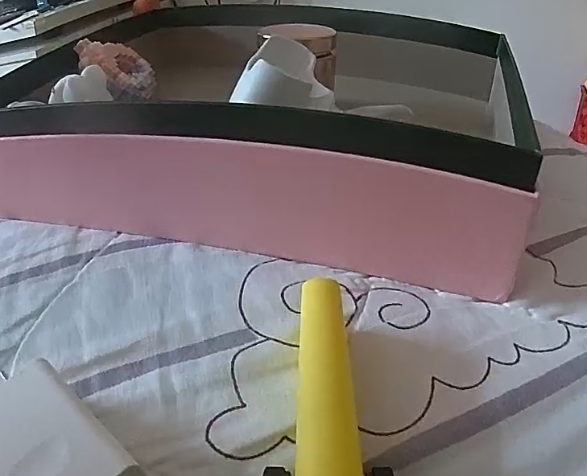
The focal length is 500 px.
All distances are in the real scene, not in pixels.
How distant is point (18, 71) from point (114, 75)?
0.063m

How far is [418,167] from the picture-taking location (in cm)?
15.2

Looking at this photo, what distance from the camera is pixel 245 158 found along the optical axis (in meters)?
0.169

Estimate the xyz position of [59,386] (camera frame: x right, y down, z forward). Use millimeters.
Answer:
(-61, 35, 115)

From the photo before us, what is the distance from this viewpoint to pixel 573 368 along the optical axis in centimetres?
13.8

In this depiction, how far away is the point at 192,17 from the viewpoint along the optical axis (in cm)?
37.6

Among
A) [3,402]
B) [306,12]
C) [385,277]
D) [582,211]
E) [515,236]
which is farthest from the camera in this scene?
[306,12]

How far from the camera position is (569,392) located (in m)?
0.129

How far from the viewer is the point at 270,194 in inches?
6.80

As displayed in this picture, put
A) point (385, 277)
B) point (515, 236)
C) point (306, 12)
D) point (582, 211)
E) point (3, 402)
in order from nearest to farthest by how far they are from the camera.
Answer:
point (3, 402), point (515, 236), point (385, 277), point (582, 211), point (306, 12)

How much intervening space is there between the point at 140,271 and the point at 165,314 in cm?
2.8

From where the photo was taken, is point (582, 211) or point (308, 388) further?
point (582, 211)

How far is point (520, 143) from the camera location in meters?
0.167

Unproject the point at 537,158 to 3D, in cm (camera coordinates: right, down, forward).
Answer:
(7.3, -2.8, 13.9)

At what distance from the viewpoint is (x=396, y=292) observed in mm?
169

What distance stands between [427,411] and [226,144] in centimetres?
10.7

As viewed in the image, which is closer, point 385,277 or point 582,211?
point 385,277

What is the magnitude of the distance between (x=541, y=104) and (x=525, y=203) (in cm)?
117.9

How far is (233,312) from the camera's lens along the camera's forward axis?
161 mm

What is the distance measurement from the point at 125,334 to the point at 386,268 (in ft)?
0.303

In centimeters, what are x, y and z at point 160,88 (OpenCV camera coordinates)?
(-9.7, -11.4, 34.9)

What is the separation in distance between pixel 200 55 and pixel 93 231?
236mm

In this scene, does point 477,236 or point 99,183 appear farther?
point 99,183
